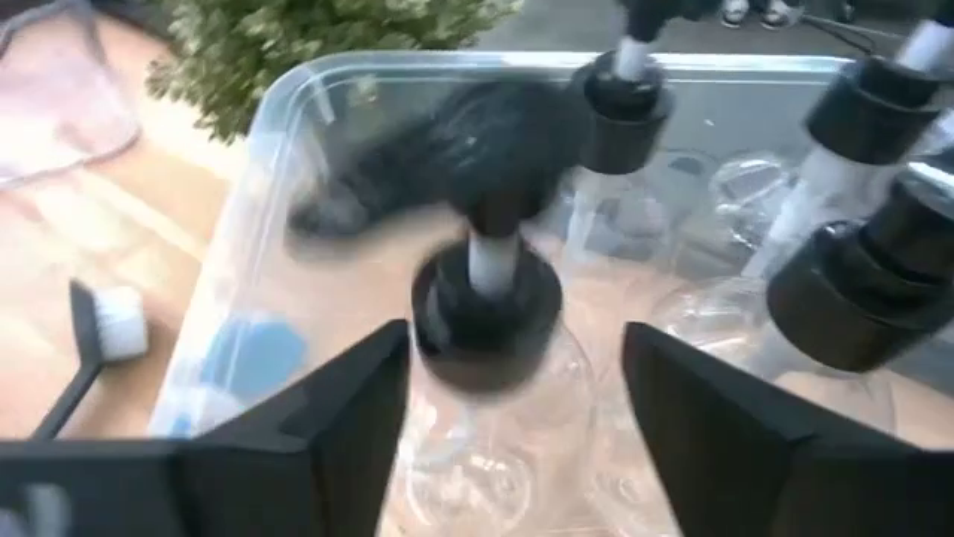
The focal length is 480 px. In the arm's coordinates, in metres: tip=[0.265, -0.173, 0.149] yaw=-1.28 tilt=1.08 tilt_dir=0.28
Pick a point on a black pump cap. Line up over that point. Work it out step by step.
Black pump cap: at (859, 297)
Going straight down, the gripper lands at: (494, 521)
Offset right in the image ≈ 0.067 m
Offset up in the image ≈ 0.002 m
Image right, in the arm's axes = (cos(yaw), sin(yaw)) = (cos(-1.28), sin(-1.28)) = (0.287, -0.958)
Image up, in the arm's axes = (-sin(yaw), cos(yaw)) = (0.958, 0.287)
Move = offset right * image right + offset up * image up = 0.067 * (0.287, -0.958) + 0.002 * (0.958, 0.287) = (0.021, -0.064) m
Target = tip + move = (0.265, -0.173) + (0.021, -0.064) = (0.286, -0.237) m
Length of the move = sqrt(0.021^2 + (-0.064)^2) = 0.067 m
Lined up already (within 0.02 m)? 0.067 >= 0.02, so no
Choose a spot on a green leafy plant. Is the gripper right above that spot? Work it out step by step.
Green leafy plant: at (243, 39)
Going straight down, the gripper lands at: (494, 521)
Offset right in the image ≈ -0.109 m
Offset up in the image ≈ 0.145 m
Image right, in the arm's axes = (cos(yaw), sin(yaw)) = (cos(-1.28), sin(-1.28)) = (0.287, -0.958)
Image up, in the arm's axes = (-sin(yaw), cos(yaw)) = (0.958, 0.287)
Move = offset right * image right + offset up * image up = -0.109 * (0.287, -0.958) + 0.145 * (0.958, 0.287) = (0.108, 0.146) m
Target = tip + move = (0.265, -0.173) + (0.108, 0.146) = (0.373, -0.027) m
Length of the move = sqrt(0.108^2 + 0.146^2) = 0.182 m
Lined up (within 0.02 m)? 0.182 >= 0.02, so no
